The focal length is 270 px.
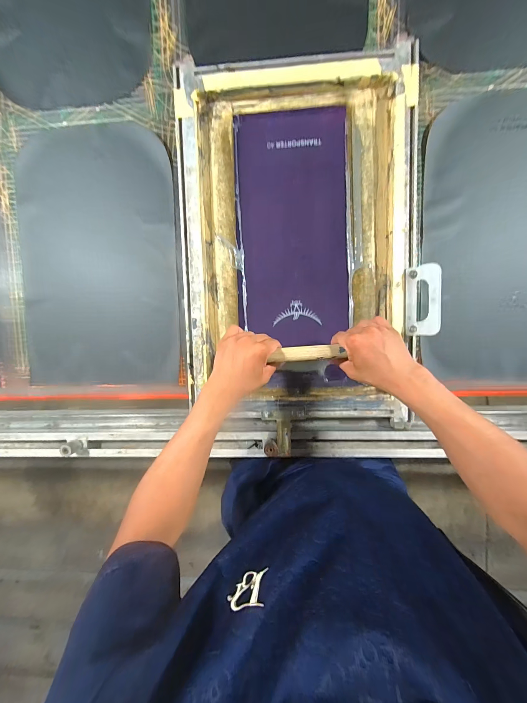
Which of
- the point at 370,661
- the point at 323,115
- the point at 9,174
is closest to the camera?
the point at 370,661

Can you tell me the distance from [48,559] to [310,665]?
6.378 feet

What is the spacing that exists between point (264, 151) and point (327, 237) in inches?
7.90

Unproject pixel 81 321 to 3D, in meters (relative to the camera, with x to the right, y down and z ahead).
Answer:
(-0.378, -0.062, 0.564)

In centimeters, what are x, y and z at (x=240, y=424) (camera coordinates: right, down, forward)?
(-4.7, 14.6, 54.7)

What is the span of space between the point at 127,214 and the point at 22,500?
181.1 centimetres

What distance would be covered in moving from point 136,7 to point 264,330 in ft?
2.152

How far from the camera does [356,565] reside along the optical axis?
0.707 ft

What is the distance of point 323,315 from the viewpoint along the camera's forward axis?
531mm

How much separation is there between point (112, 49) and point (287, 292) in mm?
571

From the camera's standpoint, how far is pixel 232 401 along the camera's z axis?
382 mm

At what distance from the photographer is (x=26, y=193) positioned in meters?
0.546

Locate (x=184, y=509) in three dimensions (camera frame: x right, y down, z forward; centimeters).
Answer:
(-10.1, 20.2, 34.9)

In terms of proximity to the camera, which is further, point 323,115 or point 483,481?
point 323,115

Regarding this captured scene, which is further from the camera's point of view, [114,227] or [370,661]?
[114,227]

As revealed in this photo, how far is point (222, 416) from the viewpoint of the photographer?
0.376 m

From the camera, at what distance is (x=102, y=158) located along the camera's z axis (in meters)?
0.539

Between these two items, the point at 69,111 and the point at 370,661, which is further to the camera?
the point at 69,111

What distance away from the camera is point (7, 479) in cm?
155.0

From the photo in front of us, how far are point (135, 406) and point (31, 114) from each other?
2.040 ft

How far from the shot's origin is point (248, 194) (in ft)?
1.704

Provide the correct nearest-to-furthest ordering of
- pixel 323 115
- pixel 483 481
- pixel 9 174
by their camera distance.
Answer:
pixel 483 481 < pixel 323 115 < pixel 9 174

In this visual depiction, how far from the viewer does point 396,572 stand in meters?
0.215
